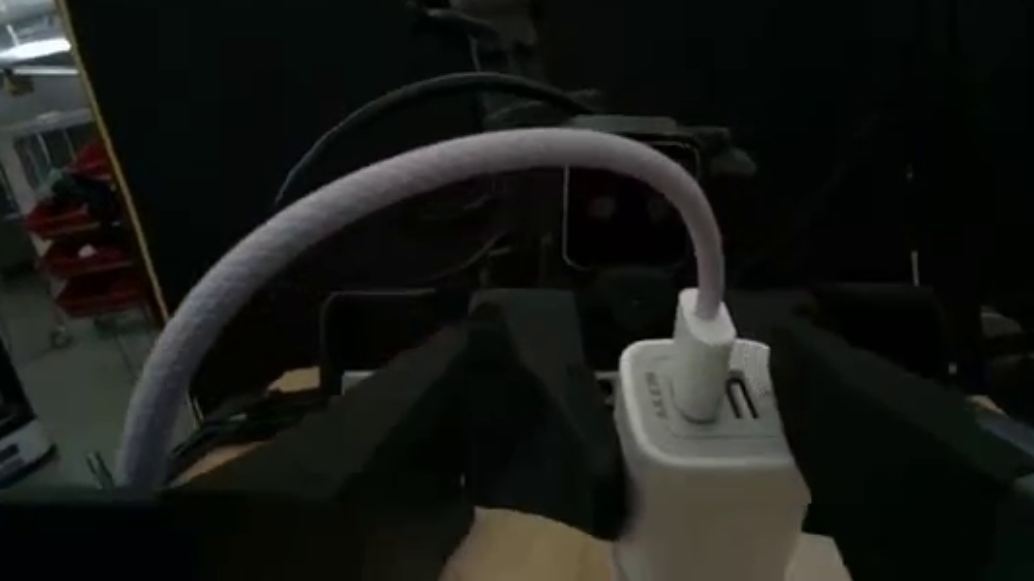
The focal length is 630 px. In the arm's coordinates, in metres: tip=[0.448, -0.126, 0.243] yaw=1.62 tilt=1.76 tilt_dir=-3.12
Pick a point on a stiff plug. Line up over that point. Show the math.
Stiff plug: at (703, 339)
Where the gripper would land: (635, 424)
Error right in the image ≈ 0.014 m
Error up in the image ≈ -0.002 m
Image right, in the arm's axes = (cos(yaw), sin(yaw)) = (cos(1.62), sin(1.62)) = (-0.049, 0.999)
Image up, in the arm's axes = (-sin(yaw), cos(yaw)) = (-0.999, -0.049)
Move = error right × image right + error up × image up = 0.014 × (-0.049, 0.999) + (-0.002) × (-0.999, -0.049) = (0.001, 0.014) m
Target = tip + move = (0.448, -0.126) + (0.001, 0.014) = (0.449, -0.112) m
Distance to move = √(0.001² + 0.014²) = 0.014 m
Lined up to begin with (within 0.02 m)? 0.014 < 0.02, so yes
